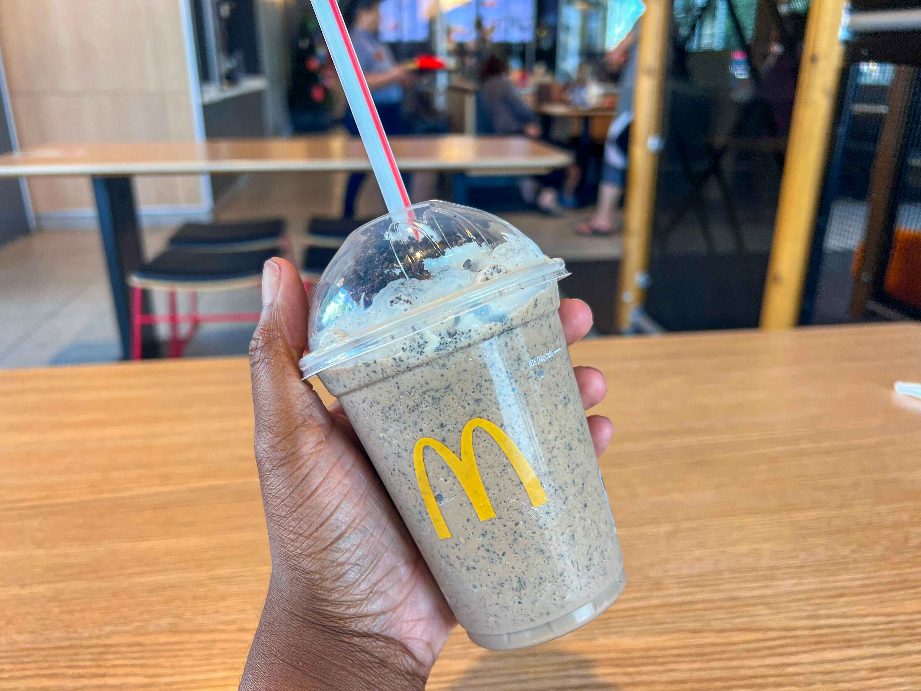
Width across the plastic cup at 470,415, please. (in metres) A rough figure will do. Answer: Around 0.08 metres, I'd say.
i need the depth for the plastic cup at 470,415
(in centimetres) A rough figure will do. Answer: Looks like 32 centimetres.
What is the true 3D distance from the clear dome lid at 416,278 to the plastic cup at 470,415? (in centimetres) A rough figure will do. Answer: 5 centimetres or so.
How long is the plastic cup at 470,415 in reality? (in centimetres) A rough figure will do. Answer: It measures roughly 16 centimetres.
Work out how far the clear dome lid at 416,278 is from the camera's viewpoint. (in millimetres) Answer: Estimated at 329 millimetres.
